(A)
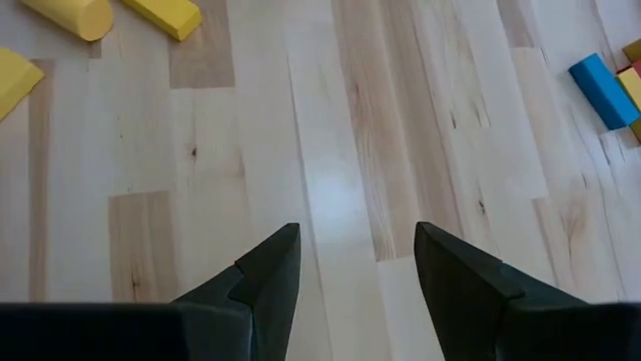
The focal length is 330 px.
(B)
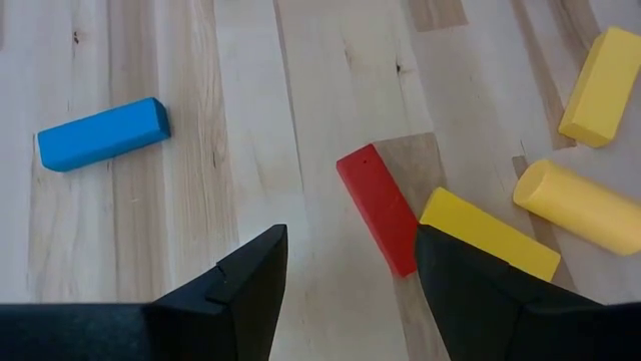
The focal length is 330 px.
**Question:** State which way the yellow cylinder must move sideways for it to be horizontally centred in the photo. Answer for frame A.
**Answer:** right

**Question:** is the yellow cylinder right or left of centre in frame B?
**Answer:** right

